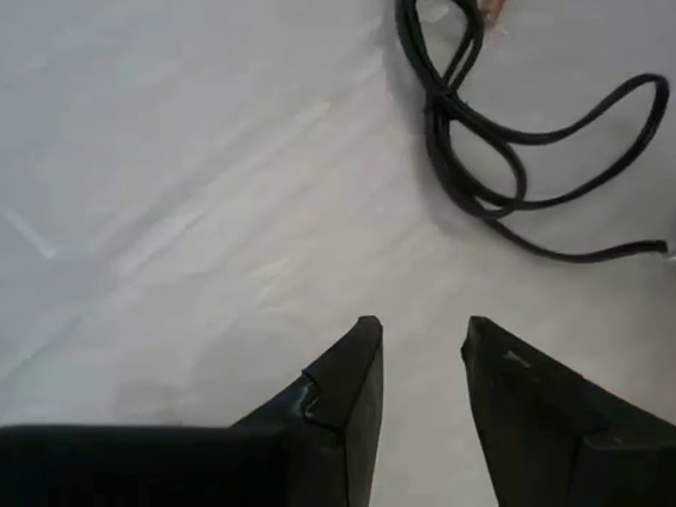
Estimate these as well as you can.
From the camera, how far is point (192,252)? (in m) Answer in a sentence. Point (192,252) lies at roughly 0.176 m from the camera.
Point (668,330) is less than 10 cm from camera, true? nope
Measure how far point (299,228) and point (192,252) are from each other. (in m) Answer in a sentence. Point (299,228) and point (192,252) sit about 0.041 m from each other.
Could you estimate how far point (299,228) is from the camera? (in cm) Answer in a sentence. Point (299,228) is at a depth of 18.4 cm.
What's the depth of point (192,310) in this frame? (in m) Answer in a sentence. Point (192,310) appears at a camera distance of 0.172 m.
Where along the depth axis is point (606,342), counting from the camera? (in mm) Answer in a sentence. The camera is separated from point (606,342) by 201 mm.
